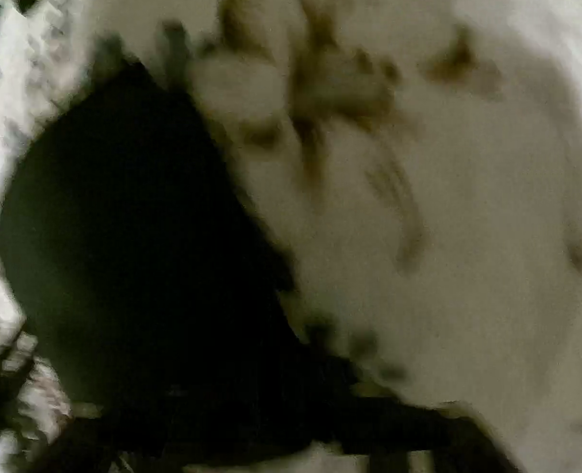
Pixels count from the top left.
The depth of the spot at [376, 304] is 10.5 cm.
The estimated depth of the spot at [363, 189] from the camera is 10.0 cm.
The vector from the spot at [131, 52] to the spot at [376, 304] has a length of 18.2 cm.
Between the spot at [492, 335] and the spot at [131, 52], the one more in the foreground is the spot at [492, 335].
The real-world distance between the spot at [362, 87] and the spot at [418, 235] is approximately 5.5 cm.
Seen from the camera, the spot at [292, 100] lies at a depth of 10.2 cm.
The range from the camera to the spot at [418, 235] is 9.5 cm.
